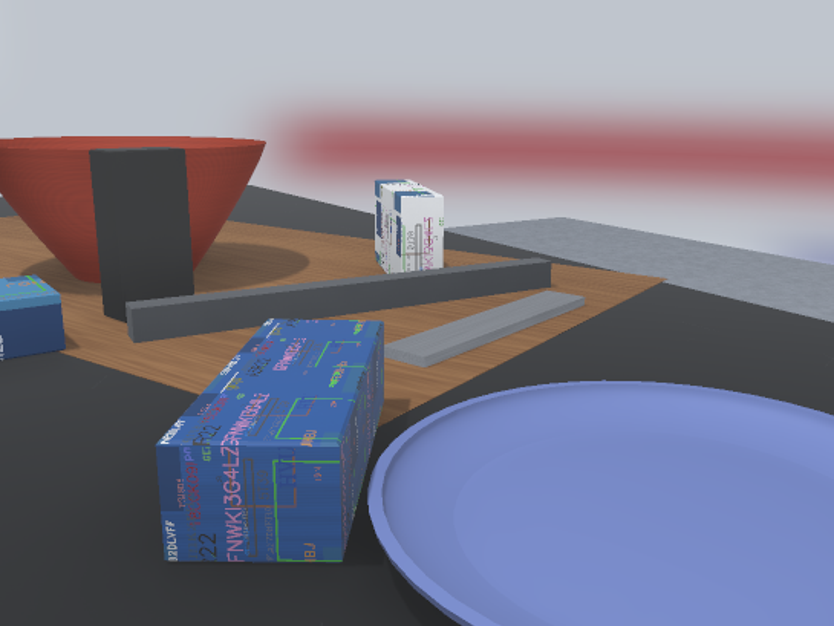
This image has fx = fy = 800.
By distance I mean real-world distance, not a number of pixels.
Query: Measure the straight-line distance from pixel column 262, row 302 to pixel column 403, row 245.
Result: ~10 cm
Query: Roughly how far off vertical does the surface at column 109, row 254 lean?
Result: ~0°
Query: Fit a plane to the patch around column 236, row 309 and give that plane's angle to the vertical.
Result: ~0°
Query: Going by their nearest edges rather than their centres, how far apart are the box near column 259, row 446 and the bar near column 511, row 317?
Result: ~4 cm
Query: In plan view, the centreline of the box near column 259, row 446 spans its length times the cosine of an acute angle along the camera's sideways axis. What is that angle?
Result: ~87°
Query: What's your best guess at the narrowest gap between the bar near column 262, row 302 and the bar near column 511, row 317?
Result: ~2 cm
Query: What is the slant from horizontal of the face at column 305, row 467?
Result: ~90°
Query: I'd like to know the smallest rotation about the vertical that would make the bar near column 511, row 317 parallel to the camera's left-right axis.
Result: ~50°
